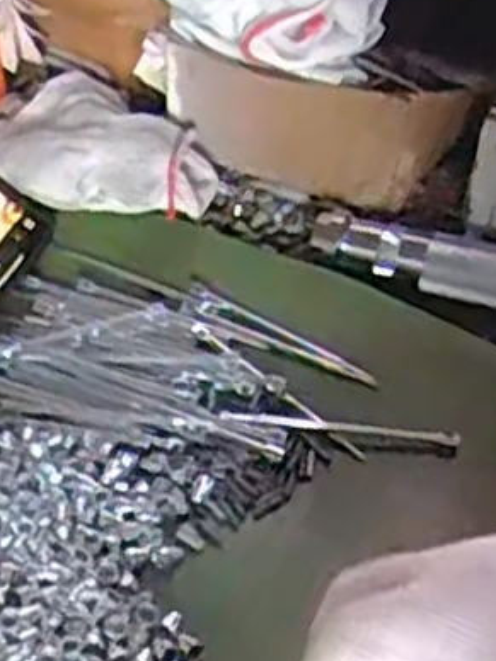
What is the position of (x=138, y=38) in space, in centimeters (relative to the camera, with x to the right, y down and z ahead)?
(-5.4, -14.5, 55.5)

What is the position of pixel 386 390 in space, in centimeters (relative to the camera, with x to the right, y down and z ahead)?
(5.5, 2.4, 45.6)

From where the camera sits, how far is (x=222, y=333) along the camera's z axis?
1.532 ft

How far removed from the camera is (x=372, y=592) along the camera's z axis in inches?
12.37

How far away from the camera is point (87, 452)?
0.420 meters

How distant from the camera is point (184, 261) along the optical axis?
0.497 metres

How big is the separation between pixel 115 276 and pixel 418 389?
0.140 metres

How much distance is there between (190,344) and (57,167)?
0.112m

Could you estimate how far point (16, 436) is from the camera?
425mm

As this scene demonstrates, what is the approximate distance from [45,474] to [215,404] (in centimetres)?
7.2

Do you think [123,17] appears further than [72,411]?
Yes

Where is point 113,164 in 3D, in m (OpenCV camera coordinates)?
(-0.060, -0.074, 0.496)

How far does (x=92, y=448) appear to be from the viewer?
0.422m

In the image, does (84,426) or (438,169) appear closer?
(84,426)

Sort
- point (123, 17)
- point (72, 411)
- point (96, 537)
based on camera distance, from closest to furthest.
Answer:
1. point (96, 537)
2. point (72, 411)
3. point (123, 17)

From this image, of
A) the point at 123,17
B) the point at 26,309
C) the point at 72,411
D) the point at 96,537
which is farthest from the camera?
the point at 123,17

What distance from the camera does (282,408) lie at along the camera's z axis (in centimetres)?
43.9

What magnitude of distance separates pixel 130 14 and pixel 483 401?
25.1 centimetres

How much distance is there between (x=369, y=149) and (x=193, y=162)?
0.263 ft

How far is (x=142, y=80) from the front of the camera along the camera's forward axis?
57.6 centimetres

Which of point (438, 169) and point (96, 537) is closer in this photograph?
point (96, 537)

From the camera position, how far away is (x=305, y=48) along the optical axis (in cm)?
48.2

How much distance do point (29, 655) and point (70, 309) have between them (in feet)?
0.548
